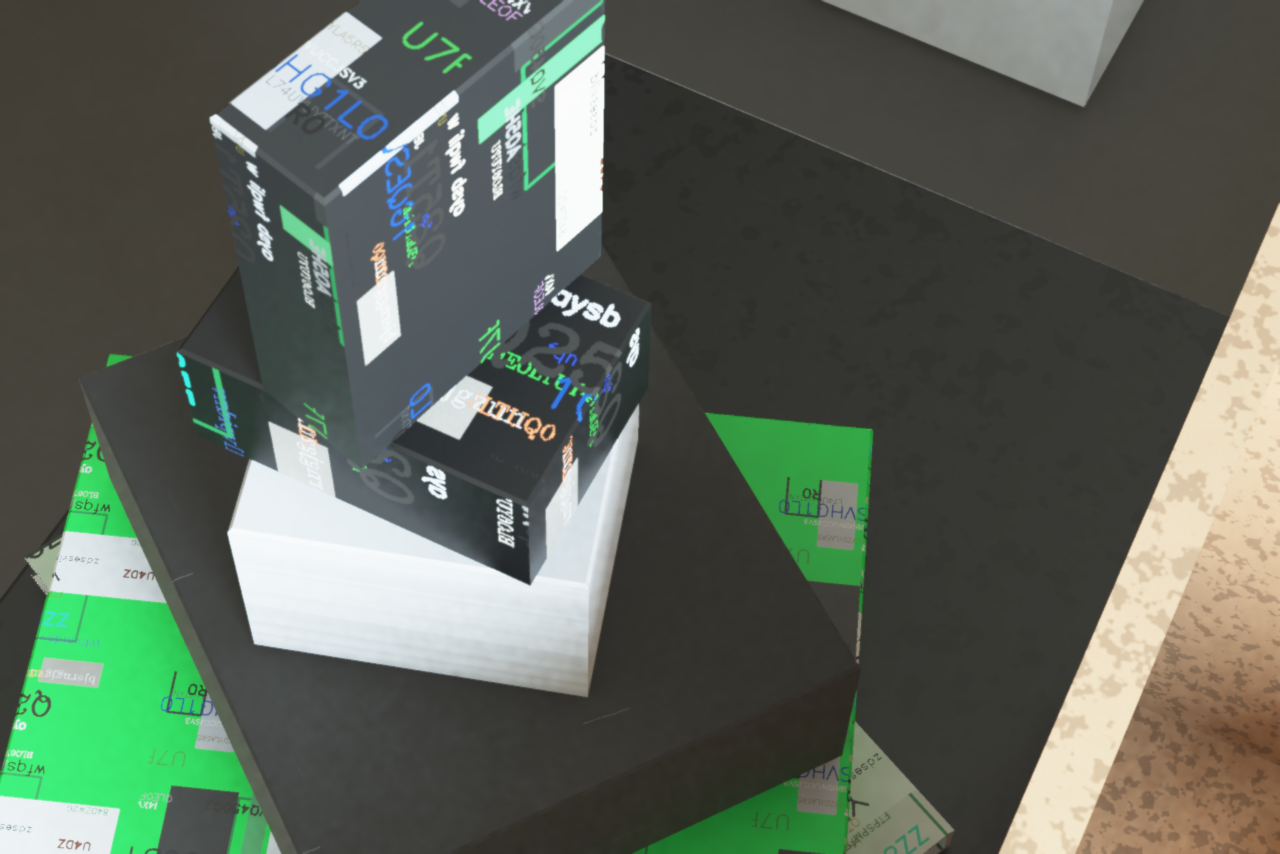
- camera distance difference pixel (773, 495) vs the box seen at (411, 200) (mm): 209
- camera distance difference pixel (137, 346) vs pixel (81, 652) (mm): 1191
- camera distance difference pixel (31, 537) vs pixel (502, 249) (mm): 1244
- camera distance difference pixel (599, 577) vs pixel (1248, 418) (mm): 91
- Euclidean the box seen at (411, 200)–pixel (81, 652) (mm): 227
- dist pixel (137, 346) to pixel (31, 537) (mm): 170
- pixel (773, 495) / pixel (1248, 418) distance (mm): 212
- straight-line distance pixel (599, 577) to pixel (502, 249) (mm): 93
